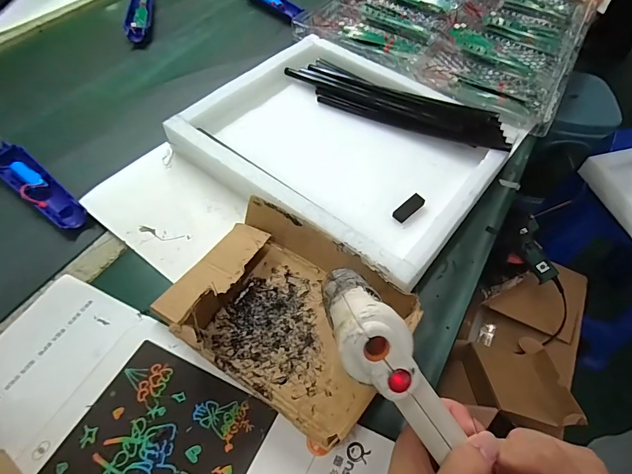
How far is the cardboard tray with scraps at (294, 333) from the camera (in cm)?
36.1
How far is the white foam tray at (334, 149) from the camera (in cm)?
50.9
